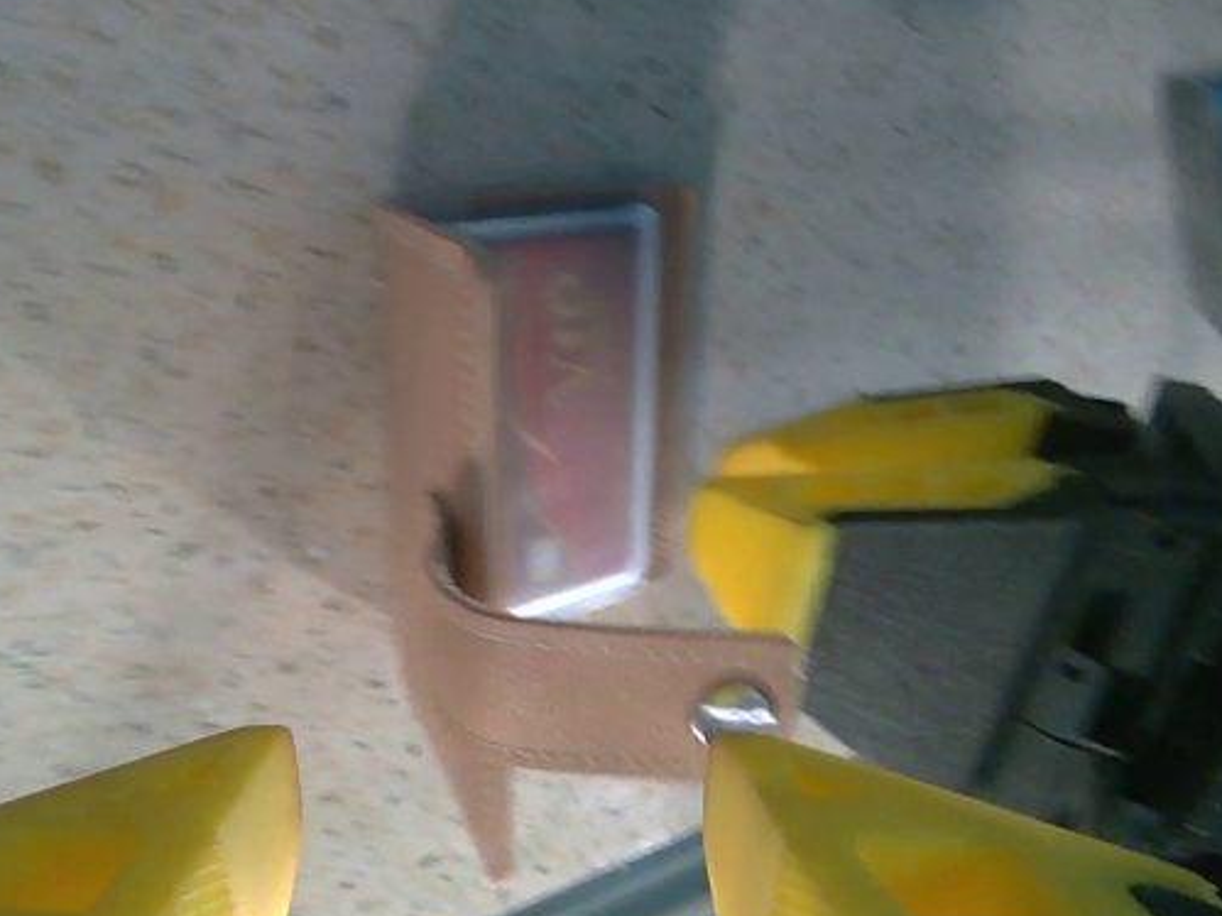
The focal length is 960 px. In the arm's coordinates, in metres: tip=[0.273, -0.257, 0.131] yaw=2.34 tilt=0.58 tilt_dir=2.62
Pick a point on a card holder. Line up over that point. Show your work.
Card holder: at (513, 694)
Going straight down, the gripper lands at: (186, 441)
Gap right in the image: about 0.019 m
Gap up in the image: about -0.013 m
Image right, in the arm's axes = (cos(yaw), sin(yaw)) = (cos(2.34), sin(2.34)) = (-0.696, 0.718)
Image up, in the arm's axes = (-sin(yaw), cos(yaw)) = (-0.718, -0.696)
Move = gap right * image right + gap up * image up = 0.019 * (-0.696, 0.718) + (-0.013) * (-0.718, -0.696) = (-0.004, 0.023) m
Goal = tip + move = (0.273, -0.257) + (-0.004, 0.023) = (0.269, -0.234) m
Distance to move = sqrt((-0.004)^2 + 0.023^2) = 0.023 m
Lined up before moving (within 0.02 m)? 0.023 >= 0.02, so no
